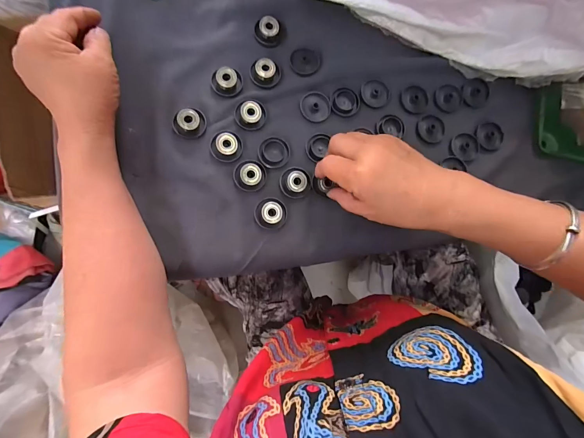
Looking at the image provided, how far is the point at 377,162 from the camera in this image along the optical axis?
247mm

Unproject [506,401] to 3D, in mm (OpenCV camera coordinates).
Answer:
(141, 120, 199)

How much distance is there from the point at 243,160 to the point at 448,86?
0.258 meters

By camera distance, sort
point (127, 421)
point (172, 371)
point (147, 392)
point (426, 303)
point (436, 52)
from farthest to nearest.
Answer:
point (426, 303), point (436, 52), point (172, 371), point (147, 392), point (127, 421)

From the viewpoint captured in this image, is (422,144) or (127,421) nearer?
(127,421)

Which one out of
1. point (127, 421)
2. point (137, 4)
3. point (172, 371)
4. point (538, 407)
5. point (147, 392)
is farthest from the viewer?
point (137, 4)

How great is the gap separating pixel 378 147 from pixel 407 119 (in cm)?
12.9

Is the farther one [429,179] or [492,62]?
[492,62]

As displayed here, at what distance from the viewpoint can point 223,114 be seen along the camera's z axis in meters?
0.328

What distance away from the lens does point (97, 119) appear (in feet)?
0.859

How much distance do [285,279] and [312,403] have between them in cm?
17.3

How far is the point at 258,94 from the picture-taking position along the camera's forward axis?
1.097ft

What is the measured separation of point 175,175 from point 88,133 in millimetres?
80

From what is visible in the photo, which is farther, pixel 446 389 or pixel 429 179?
pixel 429 179

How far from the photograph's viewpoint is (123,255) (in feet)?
0.841

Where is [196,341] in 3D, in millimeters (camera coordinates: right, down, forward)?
(-184, 237, 583)

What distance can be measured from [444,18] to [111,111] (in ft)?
1.146

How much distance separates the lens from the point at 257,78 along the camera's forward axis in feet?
1.102

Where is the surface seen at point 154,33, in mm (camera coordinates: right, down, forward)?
(-146, -199, 323)

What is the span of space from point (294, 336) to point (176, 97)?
31.0cm

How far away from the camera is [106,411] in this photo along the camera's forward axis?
218mm

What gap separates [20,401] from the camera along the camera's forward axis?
0.431 m

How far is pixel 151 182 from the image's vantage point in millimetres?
305
